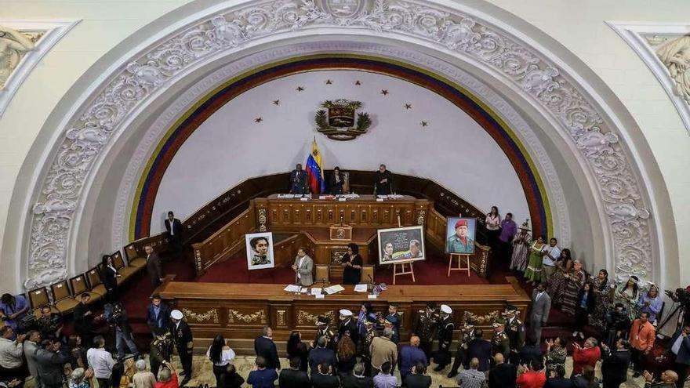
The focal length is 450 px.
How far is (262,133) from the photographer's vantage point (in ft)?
41.3

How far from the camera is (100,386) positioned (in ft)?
20.5

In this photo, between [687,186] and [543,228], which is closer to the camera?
[687,186]

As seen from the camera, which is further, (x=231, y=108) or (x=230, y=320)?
(x=231, y=108)

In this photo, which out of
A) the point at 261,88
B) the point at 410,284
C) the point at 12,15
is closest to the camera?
the point at 12,15

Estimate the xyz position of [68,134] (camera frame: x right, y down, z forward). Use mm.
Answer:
(-4700, -1013, 7676)

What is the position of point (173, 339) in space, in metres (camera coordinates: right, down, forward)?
(-2.60, 2.21, 6.86)

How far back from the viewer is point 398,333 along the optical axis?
22.4 feet

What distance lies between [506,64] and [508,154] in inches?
168

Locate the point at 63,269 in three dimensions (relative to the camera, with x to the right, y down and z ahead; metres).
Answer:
(-5.41, 1.44, 8.66)

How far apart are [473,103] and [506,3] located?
4471 mm

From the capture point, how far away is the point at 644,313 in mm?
6895

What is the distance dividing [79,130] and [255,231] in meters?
4.97

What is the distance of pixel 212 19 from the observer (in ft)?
24.1

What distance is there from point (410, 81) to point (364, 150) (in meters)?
2.44

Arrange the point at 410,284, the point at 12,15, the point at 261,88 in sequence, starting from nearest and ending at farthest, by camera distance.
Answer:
1. the point at 12,15
2. the point at 410,284
3. the point at 261,88

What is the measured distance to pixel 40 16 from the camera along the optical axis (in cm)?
714

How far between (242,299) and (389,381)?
10.7 ft

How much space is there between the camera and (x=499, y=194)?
12070 mm

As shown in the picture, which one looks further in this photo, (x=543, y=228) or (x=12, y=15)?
(x=543, y=228)

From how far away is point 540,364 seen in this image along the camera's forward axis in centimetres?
566

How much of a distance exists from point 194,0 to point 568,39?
5922mm

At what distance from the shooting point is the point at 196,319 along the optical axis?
798cm
